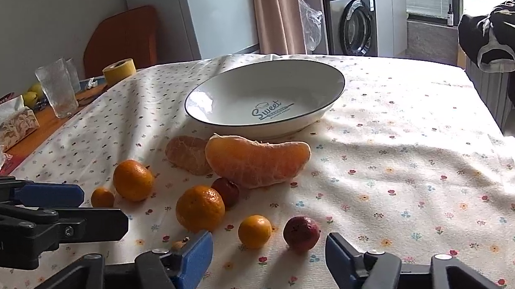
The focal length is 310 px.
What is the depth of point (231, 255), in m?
0.230
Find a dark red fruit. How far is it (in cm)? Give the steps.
Position in the image: (301, 234)
Endpoints: (290, 249), (311, 218)
Span in pixels = √((311 - 290)² + (249 - 218)²) = 37 px
Actual span ≈ 2.7 cm
Depth = focal length · actual span / span in pixels = 310 · 2.7 / 37 = 22.6 cm
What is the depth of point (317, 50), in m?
1.666
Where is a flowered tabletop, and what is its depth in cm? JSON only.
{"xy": [405, 138], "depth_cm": 31.3}
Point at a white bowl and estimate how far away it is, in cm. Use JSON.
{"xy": [217, 88], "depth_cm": 44.4}
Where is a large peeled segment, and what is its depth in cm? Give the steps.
Position in the image: (257, 161)
Endpoints: (206, 159), (303, 167)
Span in pixels = √((303 - 206)² + (167 - 159)²) = 97 px
Actual span ≈ 8.7 cm
Depth = focal length · actual span / span in pixels = 310 · 8.7 / 97 = 27.8 cm
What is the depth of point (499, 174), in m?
0.239
